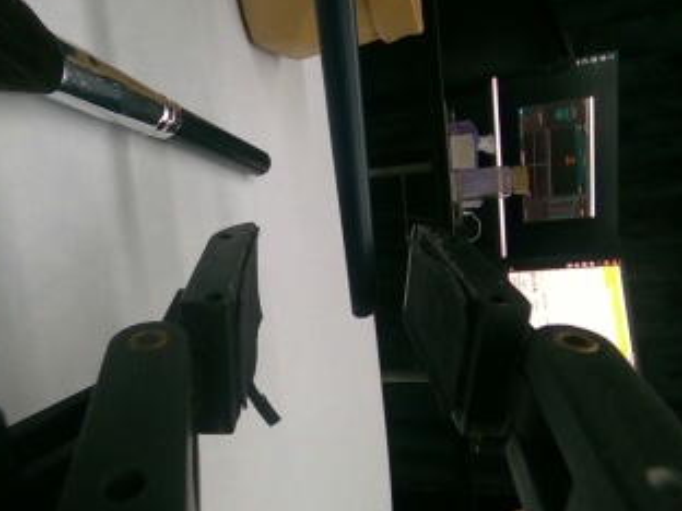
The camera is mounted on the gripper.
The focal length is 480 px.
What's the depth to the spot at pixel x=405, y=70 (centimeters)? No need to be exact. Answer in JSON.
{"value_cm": 169}
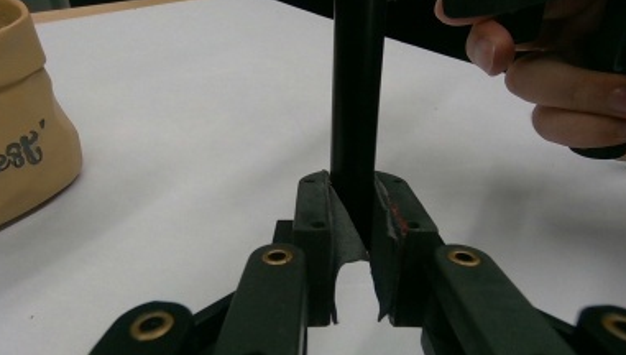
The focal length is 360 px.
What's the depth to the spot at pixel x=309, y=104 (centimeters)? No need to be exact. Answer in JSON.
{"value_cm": 28}
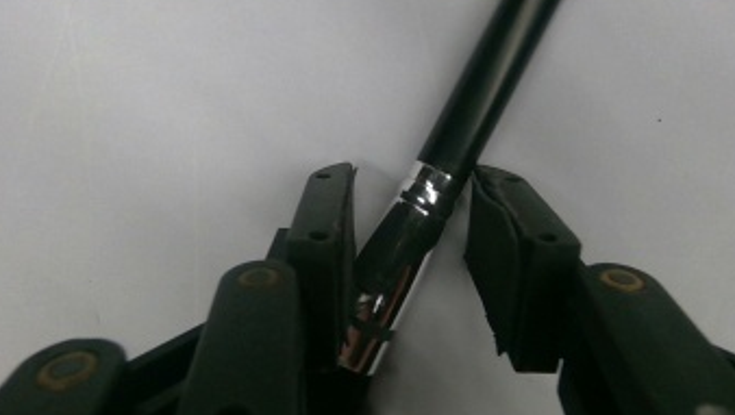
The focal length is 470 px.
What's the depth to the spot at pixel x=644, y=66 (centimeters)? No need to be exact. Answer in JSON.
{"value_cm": 11}
